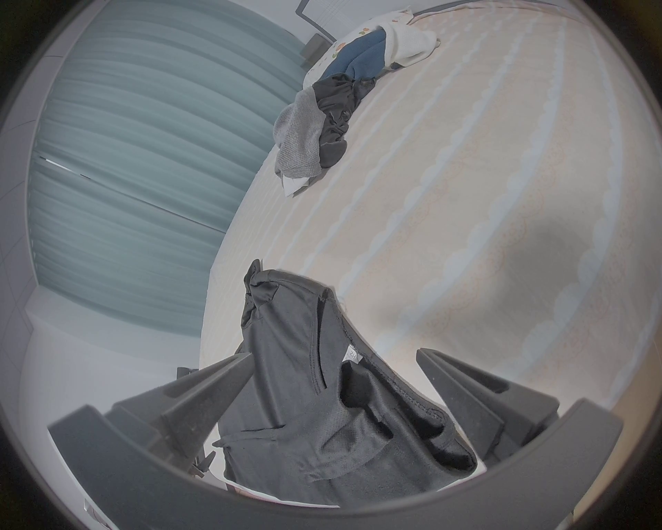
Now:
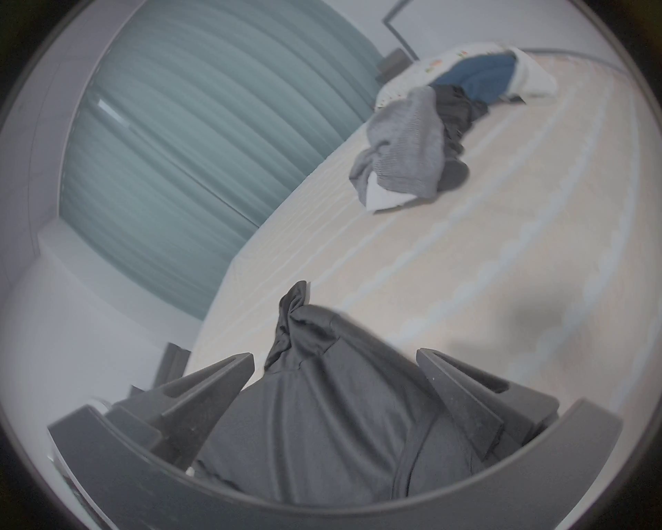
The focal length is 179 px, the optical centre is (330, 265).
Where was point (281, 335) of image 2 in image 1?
[248, 298]
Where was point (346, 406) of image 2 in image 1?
[283, 322]
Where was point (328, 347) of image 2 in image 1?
[273, 294]
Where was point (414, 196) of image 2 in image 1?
[307, 177]
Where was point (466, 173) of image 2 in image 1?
[345, 147]
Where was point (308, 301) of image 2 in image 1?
[261, 271]
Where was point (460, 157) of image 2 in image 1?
[343, 136]
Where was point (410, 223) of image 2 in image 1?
[310, 197]
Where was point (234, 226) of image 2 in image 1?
[203, 238]
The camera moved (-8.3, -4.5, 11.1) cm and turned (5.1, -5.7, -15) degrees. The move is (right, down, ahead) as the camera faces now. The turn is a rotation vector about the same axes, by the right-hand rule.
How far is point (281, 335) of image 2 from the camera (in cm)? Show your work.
In image 1: (248, 298)
Lens distortion: small
Corrected for the turn = (248, 298) rotated by (-5.1, 5.7, 15) degrees = (260, 293)
Disparity in y = 293 - 335 = -42 px
Pixels from centre = 293 - 265 = 28 px
Depth = (focal length * move down - pixels from centre * move ahead) / disparity = (179 * (-4.5) - 28 * 11.1) / (-42) = (-805.5 - 310.8) / (-42) = -1116.3 / (-42) = 26.6 cm
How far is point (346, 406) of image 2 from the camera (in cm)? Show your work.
In image 1: (283, 322)
Lens distortion: too large to triangulate
Estimated depth: about 14.2 cm
